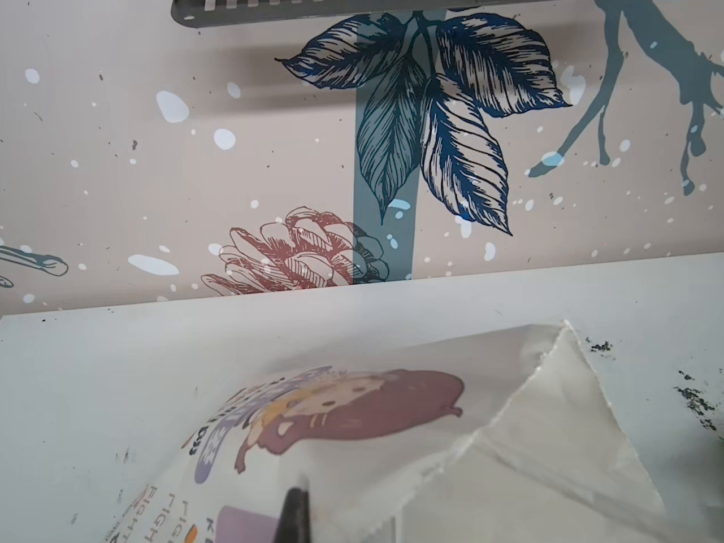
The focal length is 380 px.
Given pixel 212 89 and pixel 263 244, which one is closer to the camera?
pixel 212 89

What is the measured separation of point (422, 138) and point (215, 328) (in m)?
0.341

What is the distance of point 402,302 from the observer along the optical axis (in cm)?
53.6

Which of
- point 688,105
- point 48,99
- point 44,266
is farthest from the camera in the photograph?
point 688,105

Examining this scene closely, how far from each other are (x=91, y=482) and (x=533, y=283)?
58.1 cm

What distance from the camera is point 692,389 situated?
1.508 ft

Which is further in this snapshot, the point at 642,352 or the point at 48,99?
the point at 642,352

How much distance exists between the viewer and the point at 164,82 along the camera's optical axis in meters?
0.379

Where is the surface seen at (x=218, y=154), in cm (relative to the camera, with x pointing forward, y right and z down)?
(43.3, -17.0, -12.8)

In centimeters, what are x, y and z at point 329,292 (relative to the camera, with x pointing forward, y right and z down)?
(54.1, -5.0, 2.9)

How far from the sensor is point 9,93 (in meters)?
0.347

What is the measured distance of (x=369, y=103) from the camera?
44.1 cm

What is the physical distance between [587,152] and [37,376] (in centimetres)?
72.7

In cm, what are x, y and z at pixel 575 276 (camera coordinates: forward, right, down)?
(59.4, 29.7, 0.8)

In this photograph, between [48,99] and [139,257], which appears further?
[139,257]

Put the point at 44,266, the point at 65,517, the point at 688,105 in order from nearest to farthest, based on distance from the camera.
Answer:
the point at 65,517
the point at 44,266
the point at 688,105

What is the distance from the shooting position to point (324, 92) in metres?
0.423

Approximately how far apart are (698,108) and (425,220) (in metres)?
0.329

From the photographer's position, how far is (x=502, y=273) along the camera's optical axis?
590 mm

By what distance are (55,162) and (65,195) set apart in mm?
39

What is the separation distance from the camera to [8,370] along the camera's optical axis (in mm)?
406

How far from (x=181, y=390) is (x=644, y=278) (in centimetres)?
63.2

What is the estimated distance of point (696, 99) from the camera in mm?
517
